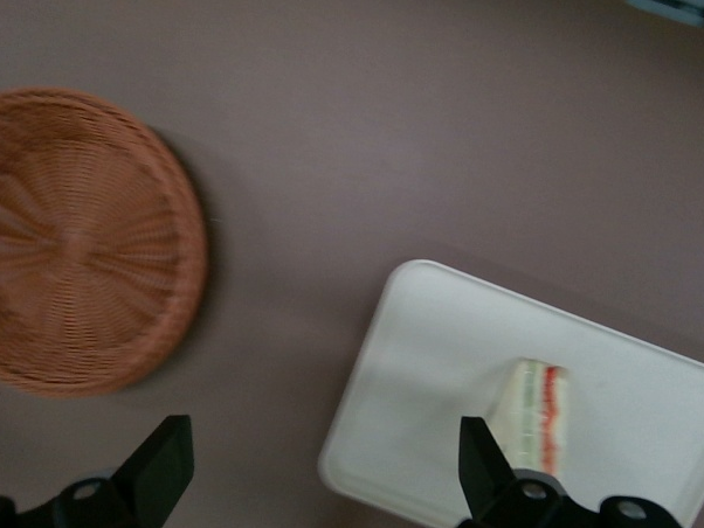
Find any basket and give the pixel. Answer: (126, 341)
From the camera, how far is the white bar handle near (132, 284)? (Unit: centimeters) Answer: I'd need a view that shows the white bar handle, and this one doesn't.
